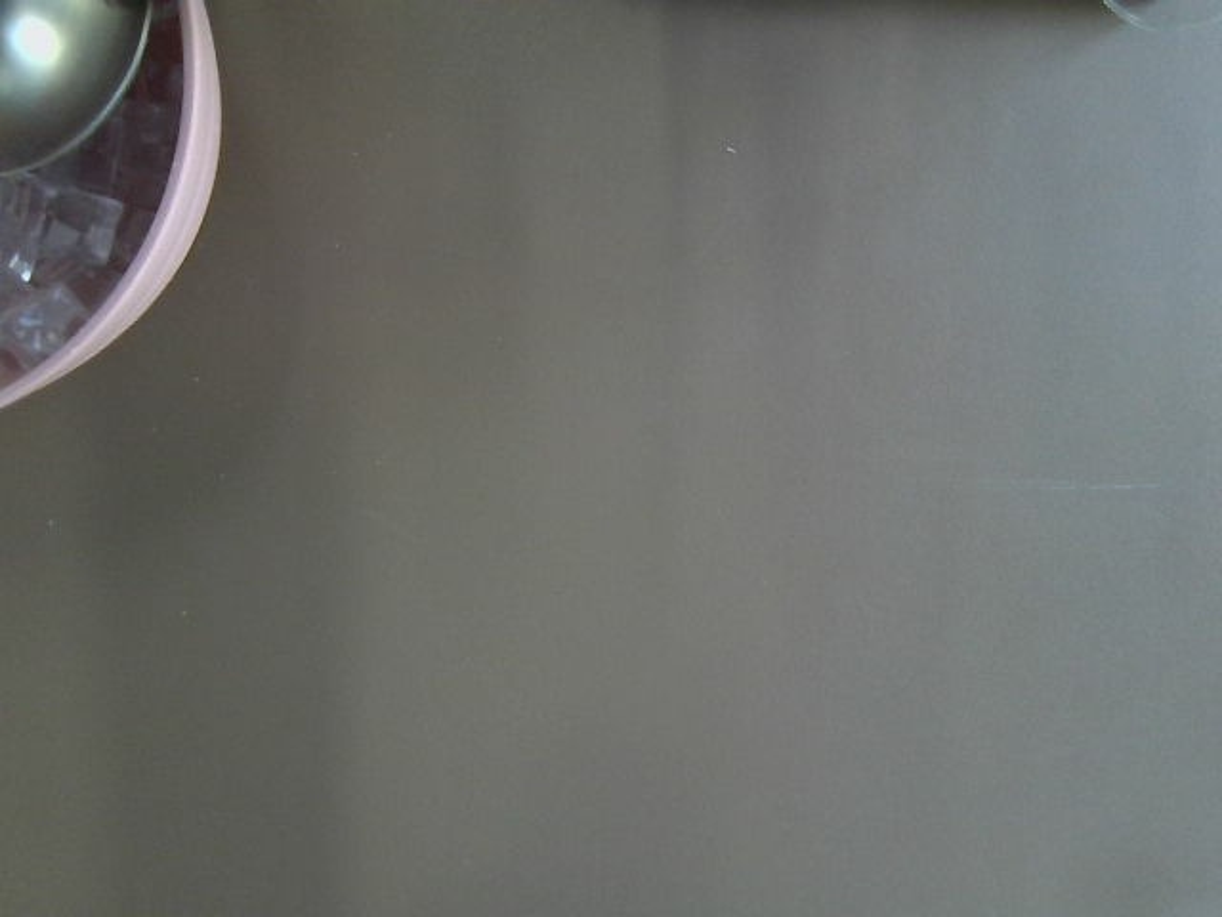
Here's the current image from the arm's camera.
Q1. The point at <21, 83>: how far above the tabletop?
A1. 103 mm

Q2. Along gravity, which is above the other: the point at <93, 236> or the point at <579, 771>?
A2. the point at <93, 236>

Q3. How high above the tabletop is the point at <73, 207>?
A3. 60 mm

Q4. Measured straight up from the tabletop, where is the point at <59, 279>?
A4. 60 mm

